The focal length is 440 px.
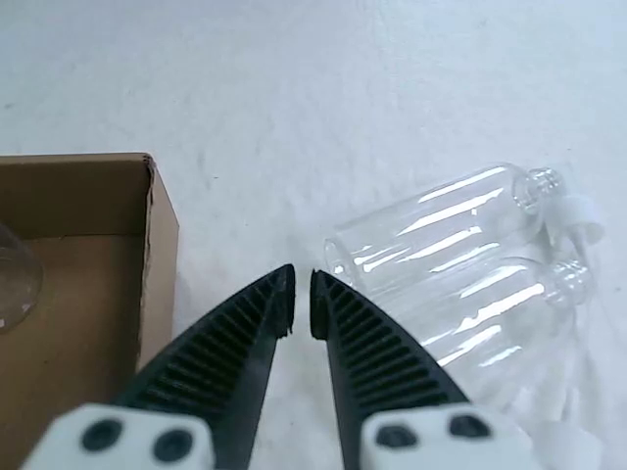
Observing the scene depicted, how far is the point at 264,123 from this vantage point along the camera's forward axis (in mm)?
257

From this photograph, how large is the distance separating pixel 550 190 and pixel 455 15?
0.520 feet

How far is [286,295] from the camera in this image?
0.434ft

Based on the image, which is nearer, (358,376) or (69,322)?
(358,376)

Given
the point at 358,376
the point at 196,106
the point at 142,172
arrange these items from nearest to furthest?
the point at 358,376
the point at 142,172
the point at 196,106

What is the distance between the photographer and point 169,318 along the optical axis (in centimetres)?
18.7

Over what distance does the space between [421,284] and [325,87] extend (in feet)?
0.46

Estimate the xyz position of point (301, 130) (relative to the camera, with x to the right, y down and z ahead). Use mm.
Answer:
(-12, -61, 255)

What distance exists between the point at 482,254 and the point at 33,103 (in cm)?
26.2

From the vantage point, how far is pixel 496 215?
230 mm

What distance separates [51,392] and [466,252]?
0.19 m

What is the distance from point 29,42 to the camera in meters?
0.28

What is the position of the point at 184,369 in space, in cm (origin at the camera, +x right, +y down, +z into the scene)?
(-2.9, 2.8, 9.3)

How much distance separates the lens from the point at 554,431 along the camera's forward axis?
17.2 centimetres

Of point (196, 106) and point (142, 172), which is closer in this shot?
point (142, 172)

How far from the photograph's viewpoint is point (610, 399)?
0.19m

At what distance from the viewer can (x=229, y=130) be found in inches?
9.95

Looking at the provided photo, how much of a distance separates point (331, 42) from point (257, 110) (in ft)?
0.26

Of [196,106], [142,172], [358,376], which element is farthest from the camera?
[196,106]

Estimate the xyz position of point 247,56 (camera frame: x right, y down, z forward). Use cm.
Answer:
(-4.8, -11.6, 28.7)

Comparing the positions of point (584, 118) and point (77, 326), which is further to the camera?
point (584, 118)

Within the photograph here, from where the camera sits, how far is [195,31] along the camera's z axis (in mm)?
298
